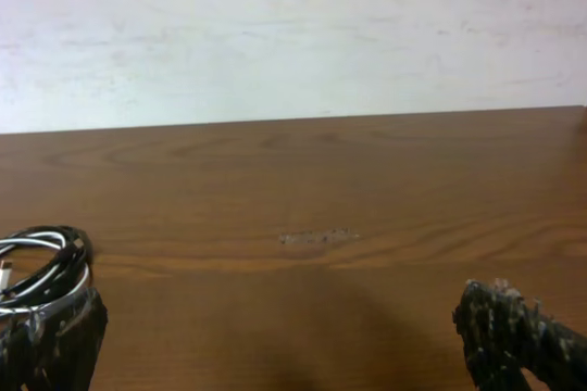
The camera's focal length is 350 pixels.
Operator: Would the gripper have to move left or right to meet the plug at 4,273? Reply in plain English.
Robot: The side of the gripper that the plug at 4,273 is on is the left.
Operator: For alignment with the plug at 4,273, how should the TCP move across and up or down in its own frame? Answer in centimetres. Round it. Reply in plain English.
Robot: The in-plane displacement from the gripper axis to the plug at 4,273 amounts to 26 centimetres left and 14 centimetres down.
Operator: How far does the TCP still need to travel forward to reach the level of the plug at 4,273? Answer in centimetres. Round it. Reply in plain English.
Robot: Along the tool axis, the plug at 4,273 sits beyond the tool tip by 20 centimetres.
